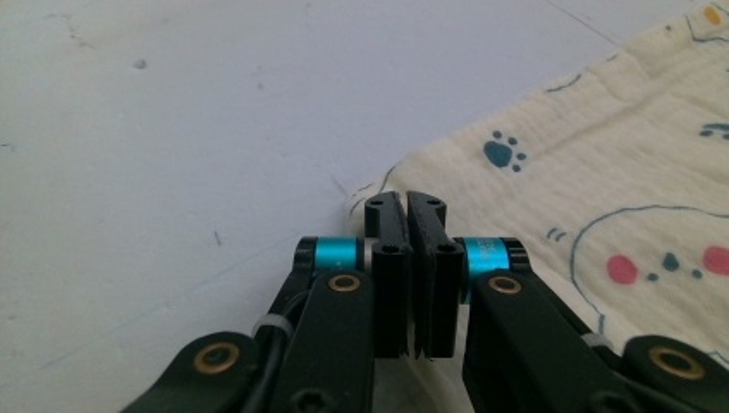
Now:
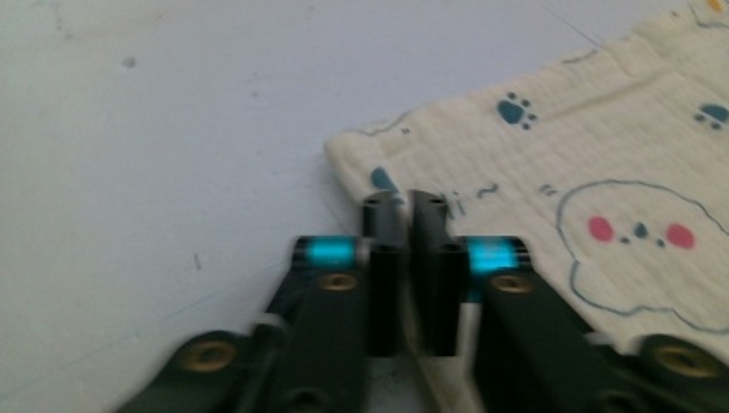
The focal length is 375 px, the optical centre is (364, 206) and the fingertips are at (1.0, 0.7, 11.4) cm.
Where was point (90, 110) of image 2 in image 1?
[107, 110]
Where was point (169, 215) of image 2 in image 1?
[188, 199]
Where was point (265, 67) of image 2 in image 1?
[268, 61]
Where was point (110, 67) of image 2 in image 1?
[123, 70]
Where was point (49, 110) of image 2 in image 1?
[70, 112]
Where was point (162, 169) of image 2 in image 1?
[178, 158]
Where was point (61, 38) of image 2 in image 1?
[75, 46]
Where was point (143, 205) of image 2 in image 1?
[163, 191]
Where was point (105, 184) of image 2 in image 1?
[127, 175]
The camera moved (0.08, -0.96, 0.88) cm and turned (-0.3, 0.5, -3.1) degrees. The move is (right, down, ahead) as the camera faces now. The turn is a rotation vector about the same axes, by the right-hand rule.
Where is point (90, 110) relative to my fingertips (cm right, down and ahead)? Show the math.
Same point in image 1: (107, 110)
Lens distortion: small
Without the rotation = (107, 110) rotated by (0.3, -0.5, 3.1) degrees = (107, 93)
Shift in x = 107 - 90 = 17 px
Pixels from centre = 107 - 364 = -257 px
Depth = (focal length * move right - pixels from centre * move ahead) / shift = (375 * 0.08 - (-257) * 0.88) / 17 = (30 - (-226.16)) / 17 = 256.16 / 17 = 15.1 cm
Right of the camera: about -11.2 cm
Down from the camera: about -3.9 cm
From the fingertips = (right, down, depth) - fingertips = (-11.2, -3.9, 15.1) - (1.0, 0.7, 11.4) = (-12.2, -4.6, 3.7) cm
Between the fingers? no
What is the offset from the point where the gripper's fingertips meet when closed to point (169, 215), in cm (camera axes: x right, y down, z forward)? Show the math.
Same point in image 1: (188, 199)
Lens distortion: small
Without the rotation = (188, 199) rotated by (0.3, -0.5, 3.1) degrees = (185, 187)
Shift in y = 187 - 215 = -28 px
Pixels from centre = 187 - 206 = -19 px
Depth = (focal length * move down - pixels from centre * move ahead) / shift = (375 * (-0.96) - (-19) * 0.88) / (-28) = (-360 - (-16.72)) / (-28) = -343.28 / (-28) = 12.3 cm
Right of the camera = (x - centre x) * depth / focal length = (169 - 364) * 12.3 / 375 = -6.4 cm
Down from the camera = (y - centre y) * depth / focal length = (215 - 206) * 12.3 / 375 = 0.3 cm
From the fingertips = (right, down, depth) - fingertips = (-6.4, 0.3, 12.3) - (1.0, 0.7, 11.4) = (-7.4, -0.4, 0.9) cm
Between the fingers? no
